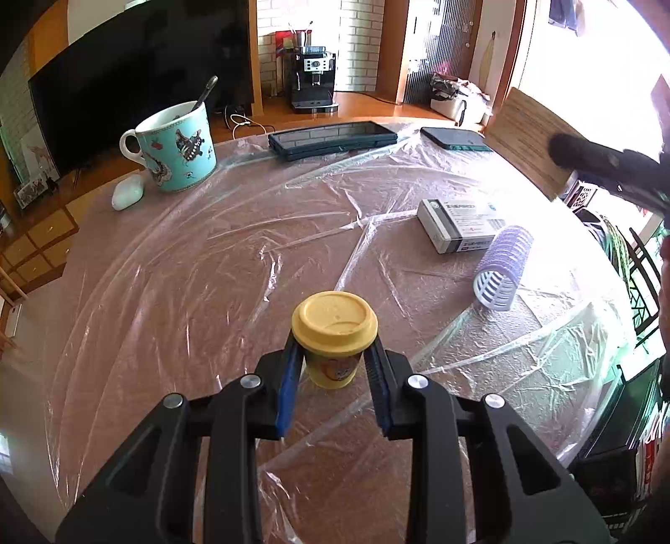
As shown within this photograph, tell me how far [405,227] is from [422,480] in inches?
7.67

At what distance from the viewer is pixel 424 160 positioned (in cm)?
29.1

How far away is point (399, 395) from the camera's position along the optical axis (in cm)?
7.4

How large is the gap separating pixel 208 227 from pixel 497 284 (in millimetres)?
245

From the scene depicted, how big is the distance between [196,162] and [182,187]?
0.103 feet

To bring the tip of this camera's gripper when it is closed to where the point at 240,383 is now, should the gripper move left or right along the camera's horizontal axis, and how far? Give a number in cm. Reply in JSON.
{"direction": "left", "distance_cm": 3.0}

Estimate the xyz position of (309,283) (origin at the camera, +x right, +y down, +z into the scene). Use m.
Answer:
(-0.016, 0.007, 0.173)

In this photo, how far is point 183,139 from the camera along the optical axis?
197 mm

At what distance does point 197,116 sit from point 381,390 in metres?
0.272

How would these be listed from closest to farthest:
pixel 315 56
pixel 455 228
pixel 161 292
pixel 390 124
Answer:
pixel 161 292 → pixel 455 228 → pixel 390 124 → pixel 315 56

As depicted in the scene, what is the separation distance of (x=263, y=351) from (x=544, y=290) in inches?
9.54

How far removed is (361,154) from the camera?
27.7 centimetres

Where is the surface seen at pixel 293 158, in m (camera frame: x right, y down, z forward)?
(-0.043, -0.126, 0.260)

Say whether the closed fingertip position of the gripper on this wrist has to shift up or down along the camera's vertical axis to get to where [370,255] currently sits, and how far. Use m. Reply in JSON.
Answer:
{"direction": "up", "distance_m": 0.048}

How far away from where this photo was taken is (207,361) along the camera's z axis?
0.136m

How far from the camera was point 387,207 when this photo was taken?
22.6 cm

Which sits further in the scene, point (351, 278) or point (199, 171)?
point (199, 171)

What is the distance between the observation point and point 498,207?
0.219m

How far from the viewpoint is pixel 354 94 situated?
1.365 metres

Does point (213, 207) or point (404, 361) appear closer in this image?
point (404, 361)

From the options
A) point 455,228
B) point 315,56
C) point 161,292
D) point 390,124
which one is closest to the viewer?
point 161,292

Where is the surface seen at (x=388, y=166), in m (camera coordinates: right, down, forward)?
(0.065, -0.123, 0.272)

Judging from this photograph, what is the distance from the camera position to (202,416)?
2.48 inches

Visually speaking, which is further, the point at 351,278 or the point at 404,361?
the point at 351,278

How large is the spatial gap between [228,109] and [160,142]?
44.07 inches

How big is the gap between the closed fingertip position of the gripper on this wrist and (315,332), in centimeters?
3.8

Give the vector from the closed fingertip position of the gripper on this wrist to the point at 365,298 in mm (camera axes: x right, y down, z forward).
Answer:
(22, -18, 38)
